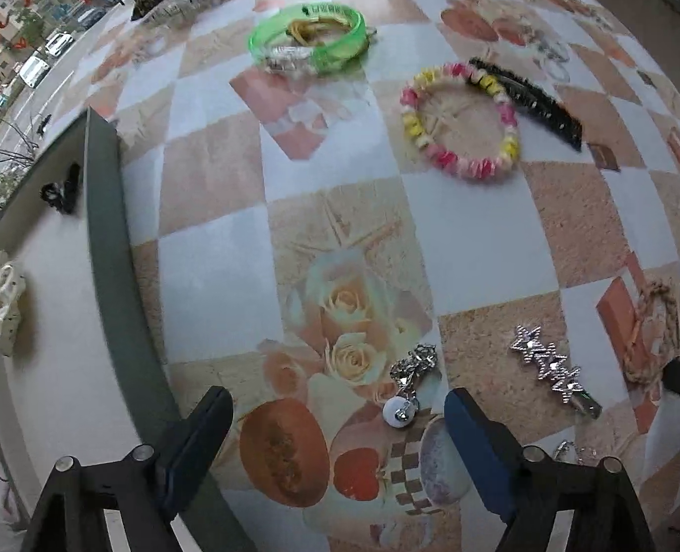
The white bead at <399, 412> lies at roughly 0.11 meters from the camera.
By my estimate, the surface at <421, 310> is 0.12 meters from the camera.
The grey-edged white tray at <105, 227> and the silver star hair clip at <555, 368> sit about 0.23 meters from each other.
